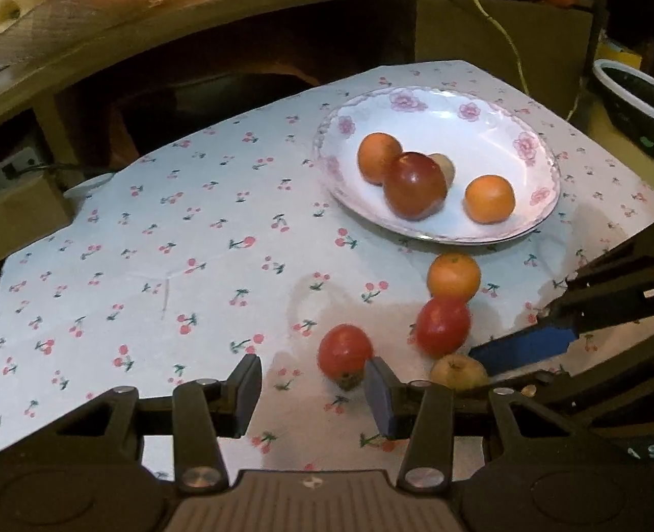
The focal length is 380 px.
the dark red apple at (415,184) distance from point (89,252): 24.3 cm.
point (240,334) camera distance: 20.7 cm.
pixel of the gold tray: No gold tray in view.
the white flowered plate at (503,125) depth (from camera): 28.3 cm.
tray pixel: (53,24)
farther object (point (306,351) | point (36,103)): Point (36,103).
the small yellow-green fruit at (459,371) camera range: 16.4 cm.
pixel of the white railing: No white railing visible.
